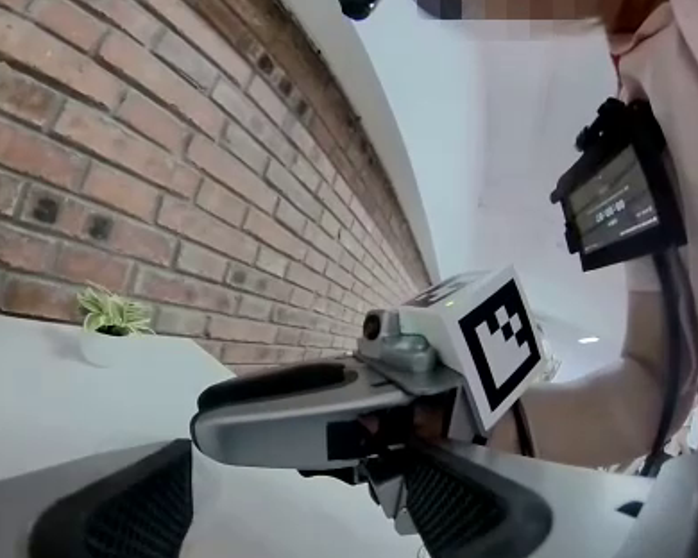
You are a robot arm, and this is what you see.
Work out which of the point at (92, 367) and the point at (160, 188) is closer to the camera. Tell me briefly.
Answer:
The point at (92, 367), it seems.
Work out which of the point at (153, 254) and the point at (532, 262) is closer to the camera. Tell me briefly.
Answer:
The point at (153, 254), it seems.
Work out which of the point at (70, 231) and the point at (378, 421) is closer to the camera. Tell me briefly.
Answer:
The point at (378, 421), it seems.
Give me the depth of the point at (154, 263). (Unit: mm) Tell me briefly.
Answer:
Somewhere near 363 mm.
